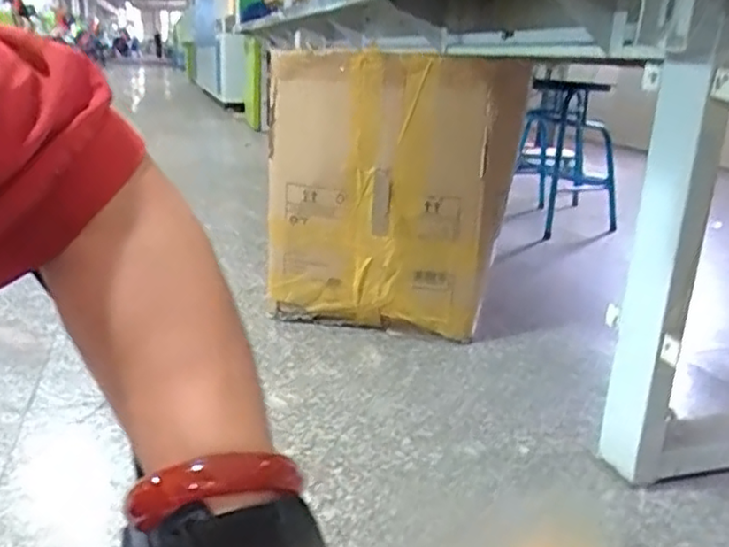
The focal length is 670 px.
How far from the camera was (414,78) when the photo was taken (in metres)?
1.173

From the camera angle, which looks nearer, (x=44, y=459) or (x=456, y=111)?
(x=44, y=459)

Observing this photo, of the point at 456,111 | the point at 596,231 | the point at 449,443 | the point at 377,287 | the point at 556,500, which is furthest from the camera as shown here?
the point at 596,231

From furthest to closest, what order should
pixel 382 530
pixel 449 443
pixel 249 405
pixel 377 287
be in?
1. pixel 377 287
2. pixel 449 443
3. pixel 382 530
4. pixel 249 405

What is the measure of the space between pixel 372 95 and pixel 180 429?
40.22 inches

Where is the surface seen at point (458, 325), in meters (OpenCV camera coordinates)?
(0.181, 0.099, 1.280)

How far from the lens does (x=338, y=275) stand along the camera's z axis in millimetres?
1376

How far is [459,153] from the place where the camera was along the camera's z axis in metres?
1.206

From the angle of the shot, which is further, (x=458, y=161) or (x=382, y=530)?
(x=458, y=161)

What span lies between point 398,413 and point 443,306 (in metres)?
0.281

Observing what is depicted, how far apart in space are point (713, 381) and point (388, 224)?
0.673m

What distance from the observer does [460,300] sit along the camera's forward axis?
1242 millimetres

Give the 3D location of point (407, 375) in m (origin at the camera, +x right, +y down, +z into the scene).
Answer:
(0.077, 0.184, 1.197)

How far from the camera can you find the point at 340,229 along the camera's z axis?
1336 mm

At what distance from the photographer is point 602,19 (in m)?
0.878

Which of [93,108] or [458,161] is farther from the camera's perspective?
[458,161]

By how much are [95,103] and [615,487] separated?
86.2 centimetres

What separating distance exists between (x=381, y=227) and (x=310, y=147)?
21.3 centimetres

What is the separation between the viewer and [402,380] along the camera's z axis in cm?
117.9

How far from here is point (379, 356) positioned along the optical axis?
1.260 meters

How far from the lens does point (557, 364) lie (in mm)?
1272

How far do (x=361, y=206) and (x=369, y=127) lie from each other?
0.154 m

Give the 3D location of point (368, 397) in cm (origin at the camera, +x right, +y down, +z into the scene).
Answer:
(0.7, 20.9, 111.8)
